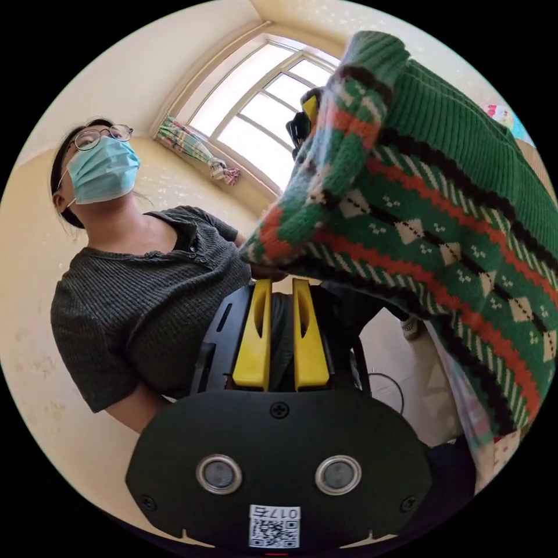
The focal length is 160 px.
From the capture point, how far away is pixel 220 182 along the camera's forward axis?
1459mm

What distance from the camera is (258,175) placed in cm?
152.9

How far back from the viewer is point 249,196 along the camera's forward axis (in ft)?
5.120

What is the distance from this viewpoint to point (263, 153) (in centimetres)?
143.1

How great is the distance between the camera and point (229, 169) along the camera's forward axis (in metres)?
1.346

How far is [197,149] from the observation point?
120.0 cm

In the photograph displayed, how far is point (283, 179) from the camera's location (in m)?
1.532

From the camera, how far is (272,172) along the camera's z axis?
1.524 meters

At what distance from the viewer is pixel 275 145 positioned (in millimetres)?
1361
